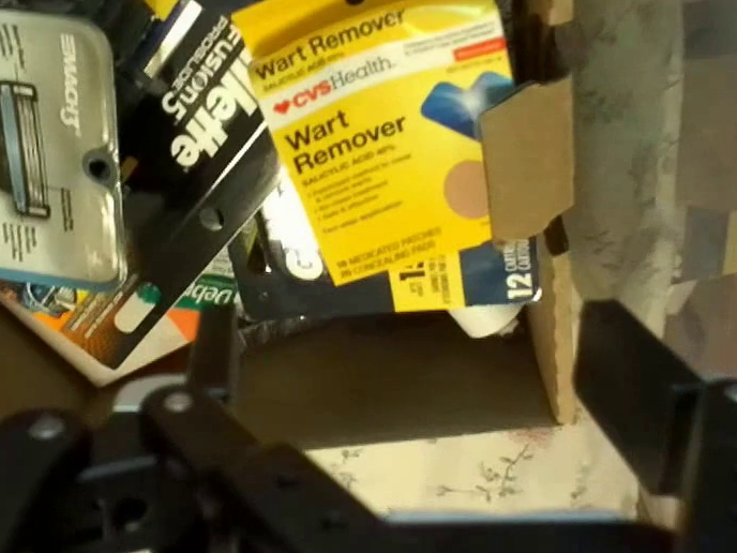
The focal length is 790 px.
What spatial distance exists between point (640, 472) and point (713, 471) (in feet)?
0.149

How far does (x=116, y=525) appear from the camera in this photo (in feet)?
0.369

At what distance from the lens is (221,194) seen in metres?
0.277

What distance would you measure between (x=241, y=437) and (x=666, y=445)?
2.85 inches

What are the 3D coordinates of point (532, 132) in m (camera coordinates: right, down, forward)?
(0.044, -0.039, 0.217)

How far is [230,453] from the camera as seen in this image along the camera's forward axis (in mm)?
102

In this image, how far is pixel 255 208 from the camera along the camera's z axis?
27.9 cm

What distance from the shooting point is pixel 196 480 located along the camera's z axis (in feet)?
0.333

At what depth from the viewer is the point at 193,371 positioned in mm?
128

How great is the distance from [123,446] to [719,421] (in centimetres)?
8.6

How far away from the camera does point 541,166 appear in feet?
0.736

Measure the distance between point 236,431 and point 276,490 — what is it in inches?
0.81

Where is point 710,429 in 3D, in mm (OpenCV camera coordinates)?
(46, 21, 116)

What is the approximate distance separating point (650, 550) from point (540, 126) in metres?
0.141

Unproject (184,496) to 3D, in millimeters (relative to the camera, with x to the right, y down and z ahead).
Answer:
(-27, 33, 115)

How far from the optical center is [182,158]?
26.9cm

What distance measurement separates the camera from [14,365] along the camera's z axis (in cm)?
36.5
